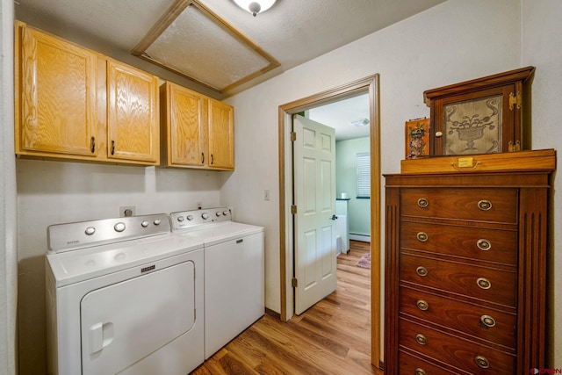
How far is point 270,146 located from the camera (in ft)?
7.14

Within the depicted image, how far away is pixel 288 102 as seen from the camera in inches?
80.5

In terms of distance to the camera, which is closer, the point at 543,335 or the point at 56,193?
the point at 543,335

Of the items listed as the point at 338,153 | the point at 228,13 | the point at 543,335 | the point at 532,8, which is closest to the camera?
the point at 543,335

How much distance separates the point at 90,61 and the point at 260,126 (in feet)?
4.54

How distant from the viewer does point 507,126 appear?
39.6 inches

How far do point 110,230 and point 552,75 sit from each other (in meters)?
2.59

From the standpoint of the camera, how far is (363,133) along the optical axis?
4.63 meters

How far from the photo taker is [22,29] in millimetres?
1207

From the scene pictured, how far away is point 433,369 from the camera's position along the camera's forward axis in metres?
1.05

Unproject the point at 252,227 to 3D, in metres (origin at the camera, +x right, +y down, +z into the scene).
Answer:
(-0.29, 0.40, 2.08)

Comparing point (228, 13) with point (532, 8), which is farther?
point (228, 13)

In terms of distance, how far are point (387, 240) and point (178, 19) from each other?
1935 millimetres

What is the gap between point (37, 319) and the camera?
1.46m

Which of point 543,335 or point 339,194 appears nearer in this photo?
point 543,335

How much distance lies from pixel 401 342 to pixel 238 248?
130 cm

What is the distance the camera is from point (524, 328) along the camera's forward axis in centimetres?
85

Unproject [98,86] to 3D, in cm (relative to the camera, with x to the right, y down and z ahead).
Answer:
(-131, -73, 150)

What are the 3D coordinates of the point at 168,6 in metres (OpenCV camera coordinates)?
(-0.71, -1.15, 1.32)

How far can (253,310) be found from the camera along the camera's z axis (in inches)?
79.4

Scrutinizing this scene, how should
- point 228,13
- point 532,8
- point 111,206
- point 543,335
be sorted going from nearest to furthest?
point 543,335 → point 532,8 → point 228,13 → point 111,206

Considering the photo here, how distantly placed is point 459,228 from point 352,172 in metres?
4.29

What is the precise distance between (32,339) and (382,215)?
261cm
